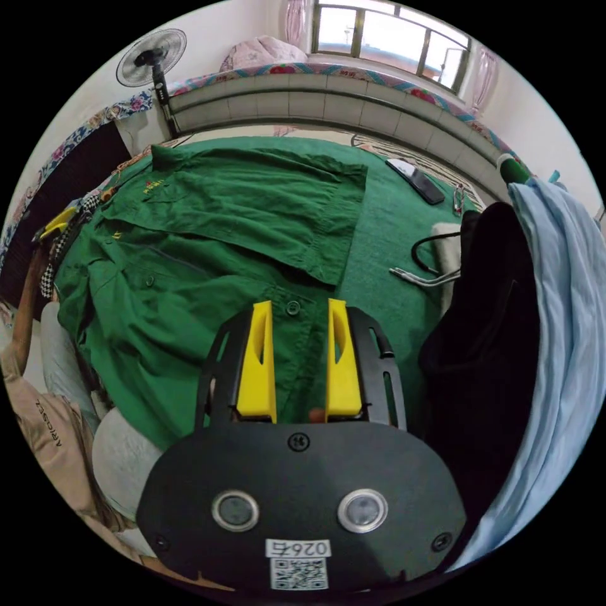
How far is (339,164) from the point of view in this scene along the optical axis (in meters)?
0.367

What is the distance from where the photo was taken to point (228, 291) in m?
0.216

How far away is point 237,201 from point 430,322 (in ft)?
1.427

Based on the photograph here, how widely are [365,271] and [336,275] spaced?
5.2cm

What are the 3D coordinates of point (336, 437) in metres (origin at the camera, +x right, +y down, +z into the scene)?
(0.010, 0.041, 0.045)

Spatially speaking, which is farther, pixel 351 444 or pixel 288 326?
pixel 288 326

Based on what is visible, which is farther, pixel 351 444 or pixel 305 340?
pixel 305 340

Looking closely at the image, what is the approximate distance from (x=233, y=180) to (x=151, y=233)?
0.232 metres

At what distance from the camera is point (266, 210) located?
30.4cm

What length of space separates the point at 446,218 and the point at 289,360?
50.8cm

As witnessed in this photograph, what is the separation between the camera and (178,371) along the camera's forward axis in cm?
16.7

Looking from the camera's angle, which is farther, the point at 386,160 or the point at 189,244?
the point at 386,160

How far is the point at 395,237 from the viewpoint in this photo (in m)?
0.302

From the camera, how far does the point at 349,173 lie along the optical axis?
0.346 metres

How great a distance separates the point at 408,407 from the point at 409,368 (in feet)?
0.186

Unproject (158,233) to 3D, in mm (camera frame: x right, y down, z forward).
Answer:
(-309, -151, 281)

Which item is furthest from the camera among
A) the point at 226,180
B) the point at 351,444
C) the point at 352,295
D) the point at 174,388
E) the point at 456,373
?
the point at 226,180

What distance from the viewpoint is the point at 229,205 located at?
318 mm

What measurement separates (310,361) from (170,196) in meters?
0.539

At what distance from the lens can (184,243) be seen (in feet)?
0.869

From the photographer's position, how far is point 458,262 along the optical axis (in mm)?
240

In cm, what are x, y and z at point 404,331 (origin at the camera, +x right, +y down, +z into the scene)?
(15.2, 4.0, 24.0)

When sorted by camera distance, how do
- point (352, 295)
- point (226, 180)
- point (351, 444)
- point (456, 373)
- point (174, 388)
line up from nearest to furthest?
point (351, 444), point (456, 373), point (174, 388), point (352, 295), point (226, 180)
